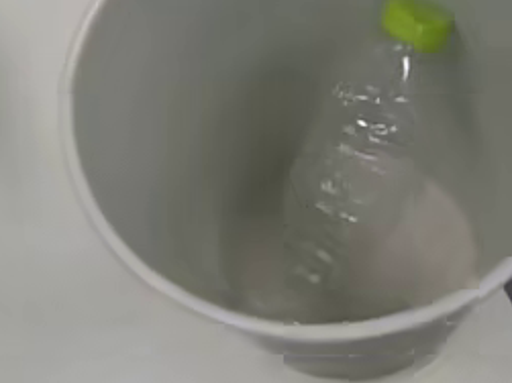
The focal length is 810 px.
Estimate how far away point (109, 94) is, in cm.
35.0
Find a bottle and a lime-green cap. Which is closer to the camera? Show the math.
Bottle: pixel (362, 208), depth ≈ 49.2 cm
Lime-green cap: pixel (425, 27), depth ≈ 37.5 cm
Compare the depths: 37.5 < 49.2
Closer to the camera: lime-green cap
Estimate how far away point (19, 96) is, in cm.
61.5
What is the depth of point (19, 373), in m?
0.533
